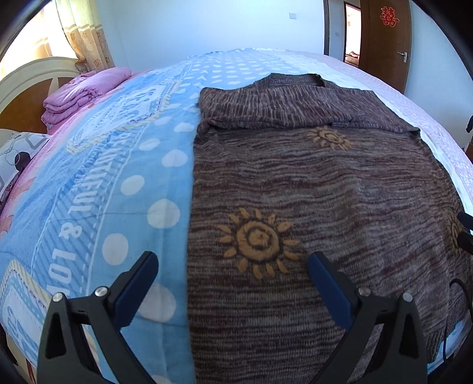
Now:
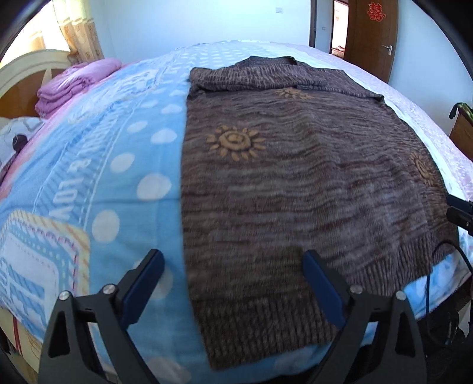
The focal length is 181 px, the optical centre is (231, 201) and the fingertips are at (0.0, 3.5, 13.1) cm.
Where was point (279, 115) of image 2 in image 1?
[316, 183]
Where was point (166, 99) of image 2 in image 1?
[170, 138]
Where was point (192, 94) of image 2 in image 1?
[201, 135]
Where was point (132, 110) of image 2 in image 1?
[128, 152]
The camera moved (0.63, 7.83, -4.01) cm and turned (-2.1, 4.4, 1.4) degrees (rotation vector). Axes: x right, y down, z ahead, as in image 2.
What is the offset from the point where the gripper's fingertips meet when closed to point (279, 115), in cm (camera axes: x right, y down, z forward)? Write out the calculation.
Same point in image 1: (316, 183)
Lens distortion: too large to triangulate
Depth: about 18.8 cm
Right of the camera: about 5.6 cm
Down from the camera: about -10.0 cm
From the fingertips = (right, down, depth) - fingertips = (5.6, -10.0, 18.8) - (0.0, 3.5, 13.1) = (5.6, -13.5, 5.7) cm
Would the fingertips close on that exact spot? no
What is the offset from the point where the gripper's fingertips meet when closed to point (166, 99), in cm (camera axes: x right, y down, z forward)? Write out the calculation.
Same point in image 1: (170, 138)
Lens distortion: too large to triangulate
Depth: about 24.8 cm
Right of the camera: about -10.5 cm
Down from the camera: about -16.6 cm
From the fingertips = (right, down, depth) - fingertips = (-10.5, -16.6, 24.8) - (0.0, 3.5, 13.1) = (-10.5, -20.1, 11.7) cm
Would the fingertips close on that exact spot? no
